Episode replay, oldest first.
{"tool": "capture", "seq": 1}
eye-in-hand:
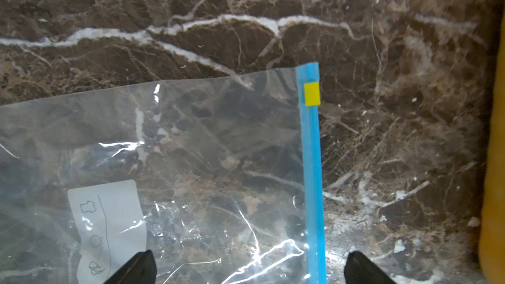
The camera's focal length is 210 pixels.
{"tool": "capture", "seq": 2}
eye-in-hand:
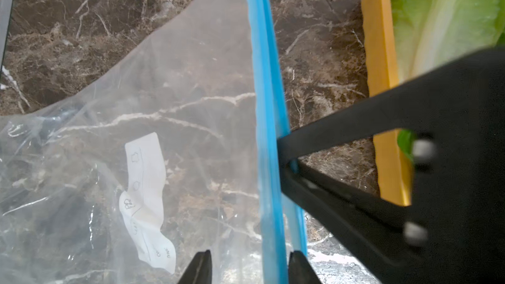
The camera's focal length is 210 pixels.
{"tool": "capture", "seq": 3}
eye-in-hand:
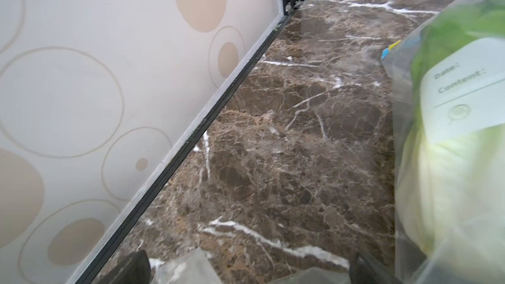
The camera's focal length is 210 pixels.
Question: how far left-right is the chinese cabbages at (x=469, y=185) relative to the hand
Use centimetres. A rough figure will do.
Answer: Right by 12 cm.

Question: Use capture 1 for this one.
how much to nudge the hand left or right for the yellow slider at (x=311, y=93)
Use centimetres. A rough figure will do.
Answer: Right by 4 cm.

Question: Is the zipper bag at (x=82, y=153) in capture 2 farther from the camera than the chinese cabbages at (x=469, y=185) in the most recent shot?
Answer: Yes.

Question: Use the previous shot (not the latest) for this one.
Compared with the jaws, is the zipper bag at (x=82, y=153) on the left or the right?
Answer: Left.

